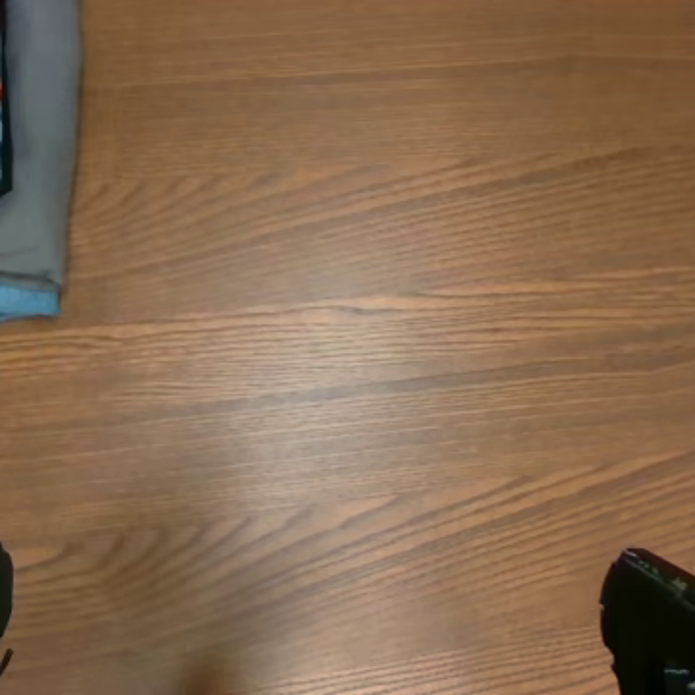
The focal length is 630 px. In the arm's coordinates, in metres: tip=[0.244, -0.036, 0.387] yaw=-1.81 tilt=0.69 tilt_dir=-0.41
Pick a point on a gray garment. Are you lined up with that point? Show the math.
Gray garment: at (2, 242)
Where the gripper would land, going straight down: (235, 506)
Gap right in the image ≈ -0.174 m
Gap up in the image ≈ 0.182 m
Image right, in the arm's axes = (cos(yaw), sin(yaw)) = (cos(-1.81), sin(-1.81)) = (-0.237, -0.972)
Image up, in the arm's axes = (-sin(yaw), cos(yaw)) = (0.972, -0.237)
Move = gap right × image right + gap up × image up = -0.174 × (-0.237, -0.972) + 0.182 × (0.972, -0.237) = (0.218, 0.126) m
Target = tip + move = (0.244, -0.036) + (0.218, 0.126) = (0.462, 0.090) m
Length of the move = √(0.218² + 0.126²) = 0.252 m
Lined up (within 0.02 m)? 0.252 ≥ 0.02, so no
